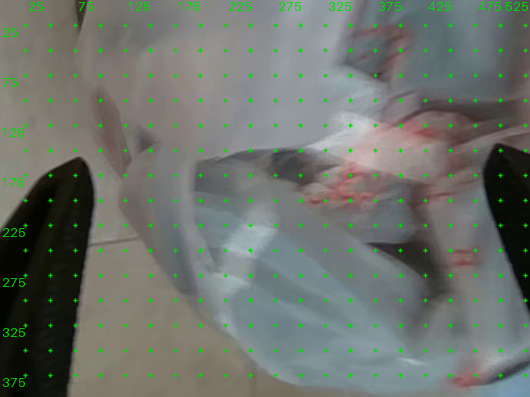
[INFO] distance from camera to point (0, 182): 16.3 inches
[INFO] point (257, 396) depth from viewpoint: 22.6 inches
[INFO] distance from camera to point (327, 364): 8.5 inches
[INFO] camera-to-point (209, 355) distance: 21.1 inches
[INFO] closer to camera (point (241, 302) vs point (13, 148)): Point (241, 302)
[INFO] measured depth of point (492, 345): 9.9 inches
